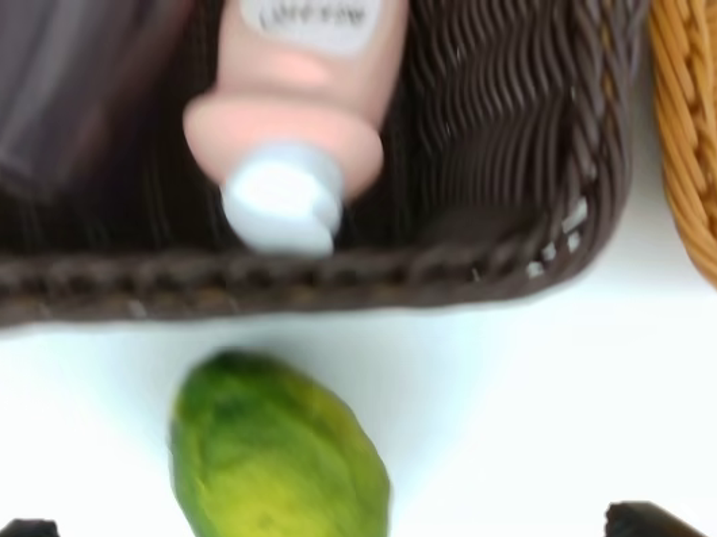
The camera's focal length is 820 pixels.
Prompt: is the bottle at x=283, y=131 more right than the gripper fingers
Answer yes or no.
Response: No

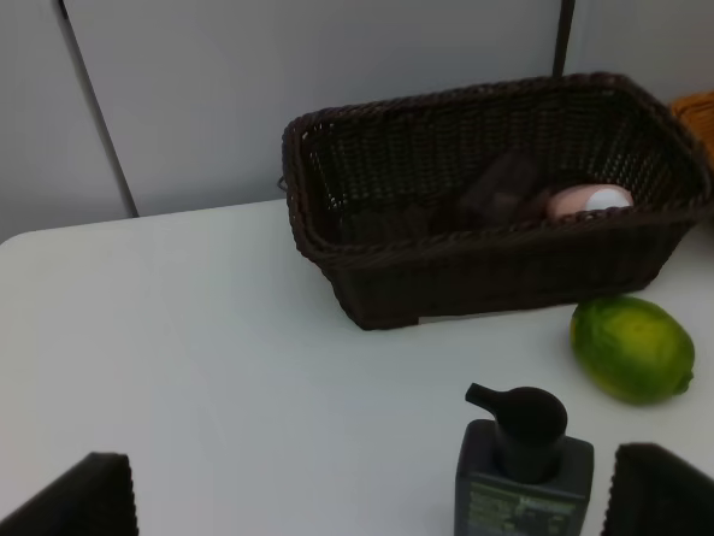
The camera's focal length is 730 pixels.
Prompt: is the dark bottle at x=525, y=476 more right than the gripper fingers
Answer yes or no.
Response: Yes

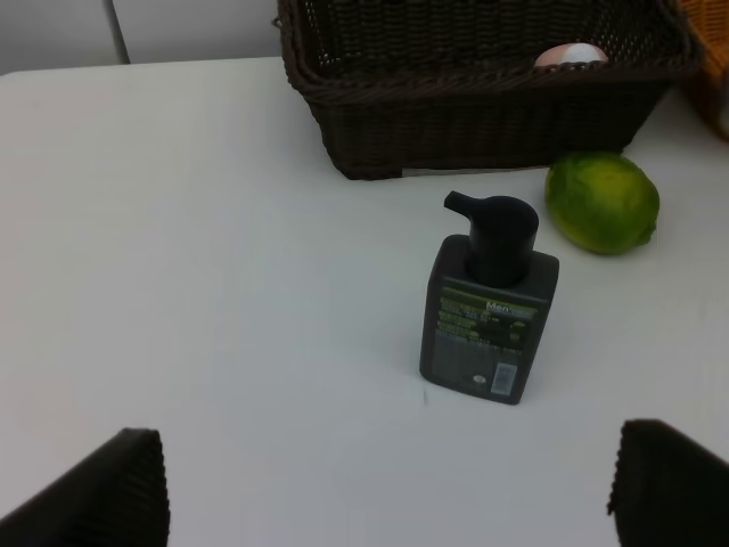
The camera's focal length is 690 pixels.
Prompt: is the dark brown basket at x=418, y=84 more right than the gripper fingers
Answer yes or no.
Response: Yes

